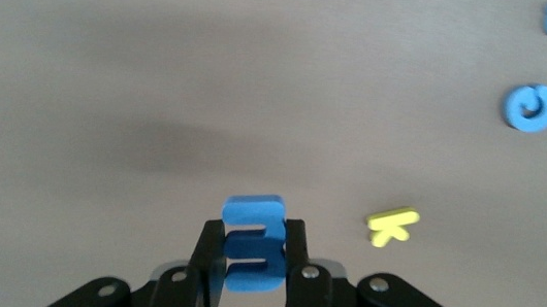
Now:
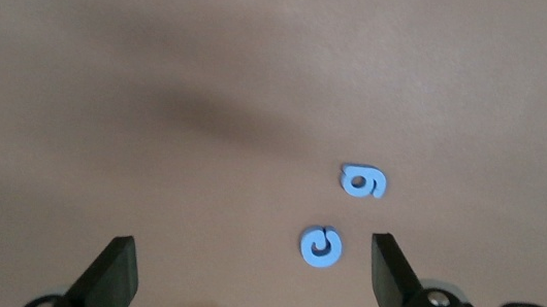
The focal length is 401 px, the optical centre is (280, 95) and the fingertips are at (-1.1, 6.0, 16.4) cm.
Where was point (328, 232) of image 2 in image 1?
[539, 89]
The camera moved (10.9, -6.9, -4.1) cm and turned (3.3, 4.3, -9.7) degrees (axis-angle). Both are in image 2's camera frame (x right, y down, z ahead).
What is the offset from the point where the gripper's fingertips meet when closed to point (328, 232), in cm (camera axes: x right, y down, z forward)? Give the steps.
In image 1: (539, 89)
Lens distortion: small
With the camera's turn undone = (539, 89) rotated by (-3.3, -4.3, 9.7) degrees = (495, 151)
Disparity in x = 495 - 328 = 167 px
Pixels from centre = 495 - 280 = 215 px
Depth = (focal length * move right - pixels from centre * move ahead) / disparity = (401 * 10.9 - 215 * (-4.1)) / 167 = (4370.9 - (-881.5)) / 167 = 5252.4 / 167 = 31.5 cm
Right of the camera = (x - centre x) * depth / focal length = (328 - 280) * 31.5 / 401 = 3.8 cm
Down from the camera = (y - centre y) * depth / focal length = (232 - 95) * 31.5 / 401 = 10.8 cm
From the fingertips = (right, down, depth) - fingertips = (3.8, 10.8, 31.5) - (-1.1, 6.0, 16.4) = (4.9, 4.8, 15.1) cm
If I closed now, would that point be between the fingertips? no
